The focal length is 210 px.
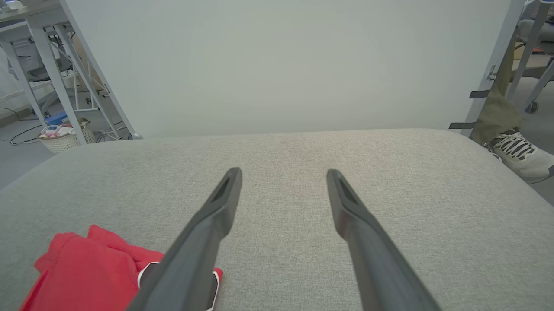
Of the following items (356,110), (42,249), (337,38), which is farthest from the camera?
(356,110)

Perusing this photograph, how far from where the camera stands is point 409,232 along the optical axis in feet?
0.850

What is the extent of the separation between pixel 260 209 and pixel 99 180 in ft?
1.140

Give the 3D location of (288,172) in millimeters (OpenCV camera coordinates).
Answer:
(22, 33, 370)

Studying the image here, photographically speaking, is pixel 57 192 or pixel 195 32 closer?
pixel 57 192

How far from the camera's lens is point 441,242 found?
0.800ft

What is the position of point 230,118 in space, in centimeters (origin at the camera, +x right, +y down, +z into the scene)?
(-15.8, -12.4, 73.7)

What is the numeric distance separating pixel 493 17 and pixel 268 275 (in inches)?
27.17

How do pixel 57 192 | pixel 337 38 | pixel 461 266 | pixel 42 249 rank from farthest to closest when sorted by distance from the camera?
1. pixel 337 38
2. pixel 57 192
3. pixel 42 249
4. pixel 461 266

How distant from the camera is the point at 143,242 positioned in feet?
0.933

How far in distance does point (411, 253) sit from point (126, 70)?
0.912 meters

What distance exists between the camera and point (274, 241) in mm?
266

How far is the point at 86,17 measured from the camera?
0.625 m

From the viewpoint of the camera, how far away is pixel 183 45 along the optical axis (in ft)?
2.036

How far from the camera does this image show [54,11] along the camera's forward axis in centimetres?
74.6

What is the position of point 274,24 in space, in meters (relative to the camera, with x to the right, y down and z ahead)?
(-0.005, -0.333, 0.541)

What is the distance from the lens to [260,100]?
0.673m

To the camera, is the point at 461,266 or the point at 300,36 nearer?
the point at 461,266

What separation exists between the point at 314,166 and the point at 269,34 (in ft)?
1.281

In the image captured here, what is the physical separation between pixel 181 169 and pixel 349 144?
341 mm

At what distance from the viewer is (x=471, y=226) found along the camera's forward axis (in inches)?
10.14

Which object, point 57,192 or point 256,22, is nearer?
point 57,192
